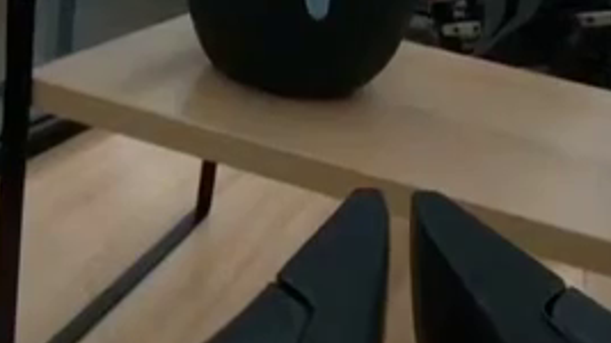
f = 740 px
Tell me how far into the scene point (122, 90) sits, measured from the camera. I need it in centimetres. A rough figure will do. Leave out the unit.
28
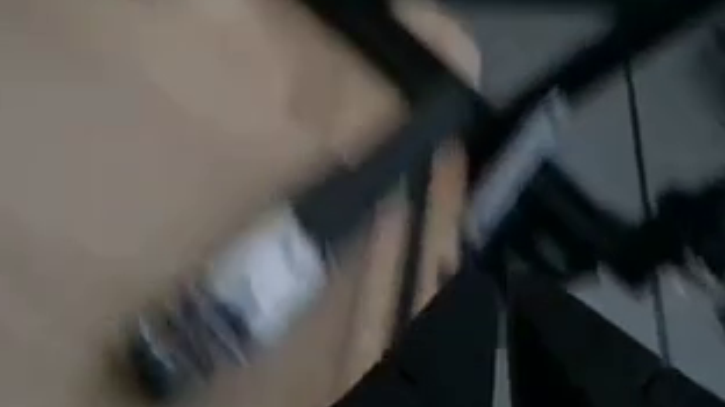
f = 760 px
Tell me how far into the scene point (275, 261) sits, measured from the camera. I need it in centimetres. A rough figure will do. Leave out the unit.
22
